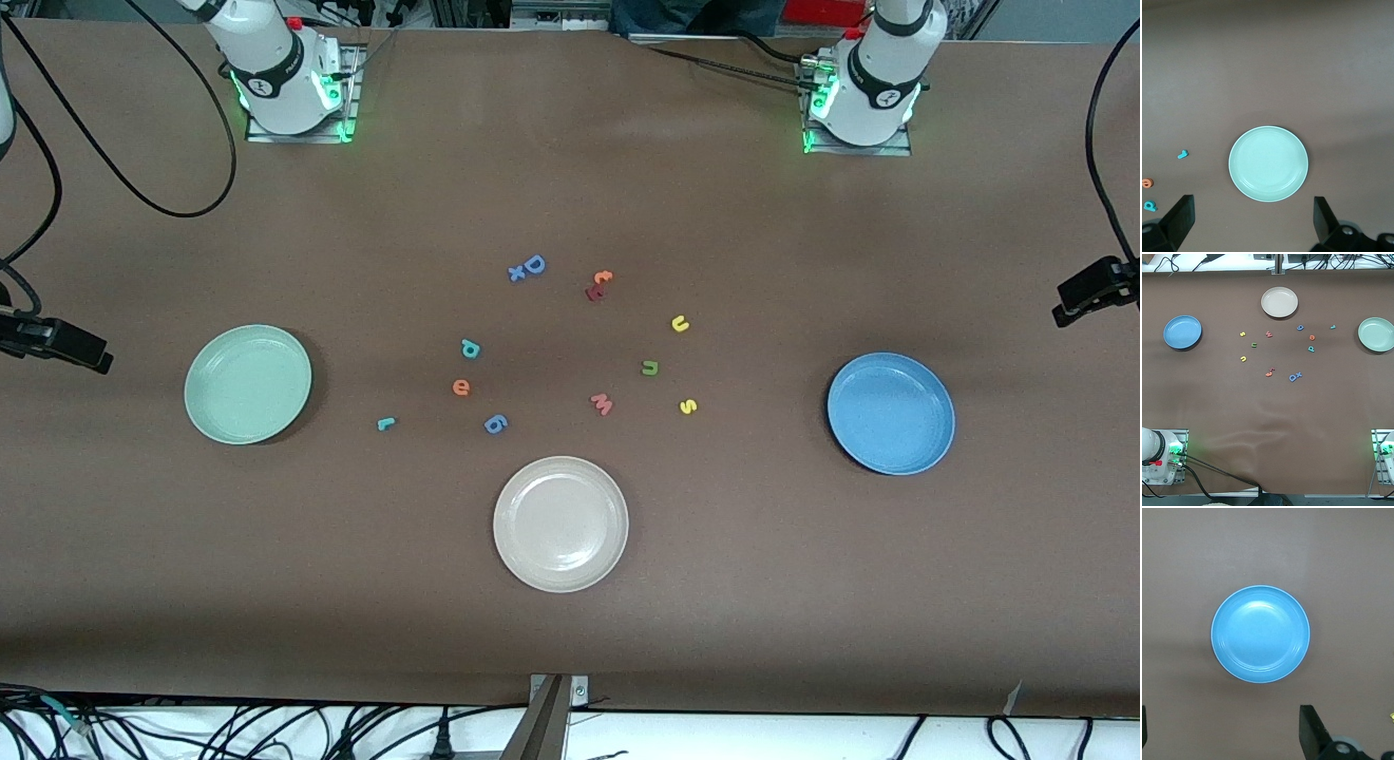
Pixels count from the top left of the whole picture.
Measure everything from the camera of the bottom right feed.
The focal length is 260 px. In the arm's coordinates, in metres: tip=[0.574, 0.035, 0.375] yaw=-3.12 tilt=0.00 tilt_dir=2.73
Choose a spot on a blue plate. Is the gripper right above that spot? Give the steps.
Blue plate: pixel (1259, 634)
Going straight down, the gripper lands at: (1234, 625)
Error right in the image ≈ 0.052 m
Error up in the image ≈ -0.018 m
Image right, in the arm's axes = (cos(yaw), sin(yaw)) = (cos(-3.12), sin(-3.12)) = (-1.000, -0.022)
Image up, in the arm's axes = (-sin(yaw), cos(yaw)) = (0.022, -1.000)
Move = error right * image right + error up * image up = 0.052 * (-1.000, -0.022) + (-0.018) * (0.022, -1.000) = (-0.052, 0.017) m
New position = tip + move = (0.574, 0.035) + (-0.052, 0.017) = (0.522, 0.052) m
Distance to move = sqrt((-0.052)^2 + 0.017^2) = 0.055 m
Lined up (within 0.02 m)? 0.055 >= 0.02, so no
